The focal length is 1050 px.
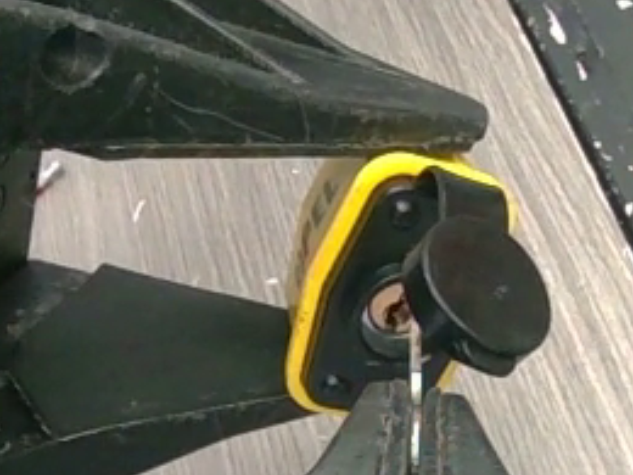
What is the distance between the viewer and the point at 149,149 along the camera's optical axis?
15.0cm

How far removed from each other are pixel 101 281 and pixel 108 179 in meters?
0.264

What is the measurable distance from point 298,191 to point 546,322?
0.287 metres

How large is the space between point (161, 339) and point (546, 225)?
0.709ft

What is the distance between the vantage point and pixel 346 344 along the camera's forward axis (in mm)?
178

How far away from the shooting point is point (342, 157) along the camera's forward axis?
18.5 centimetres

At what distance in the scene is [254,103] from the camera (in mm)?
156

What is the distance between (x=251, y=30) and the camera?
0.622 feet

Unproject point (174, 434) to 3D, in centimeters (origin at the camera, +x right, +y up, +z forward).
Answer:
(-2.3, -3.3, 17.9)

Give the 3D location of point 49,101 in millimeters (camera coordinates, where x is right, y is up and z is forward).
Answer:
(-33, 17, 138)

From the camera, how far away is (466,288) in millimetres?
143

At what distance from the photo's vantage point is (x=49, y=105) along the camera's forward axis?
0.138 meters

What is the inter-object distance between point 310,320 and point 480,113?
1.87 inches

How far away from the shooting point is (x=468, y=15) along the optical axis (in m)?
0.441

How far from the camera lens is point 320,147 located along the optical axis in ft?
0.541

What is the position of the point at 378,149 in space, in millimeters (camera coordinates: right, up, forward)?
(11, 14, 171)
